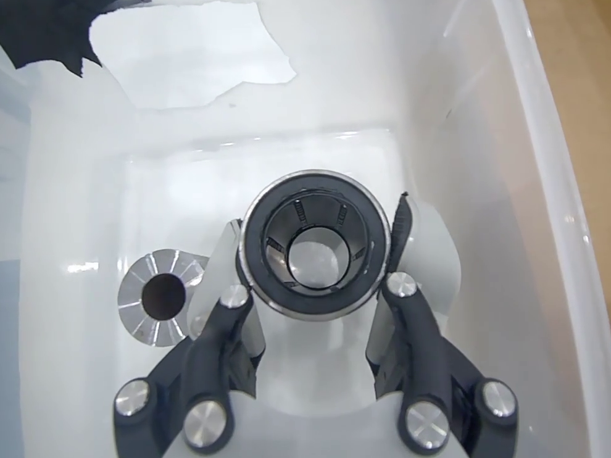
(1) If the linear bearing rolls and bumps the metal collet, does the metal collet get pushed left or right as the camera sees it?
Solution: left
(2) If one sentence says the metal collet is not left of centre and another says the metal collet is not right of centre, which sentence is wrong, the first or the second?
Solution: the first
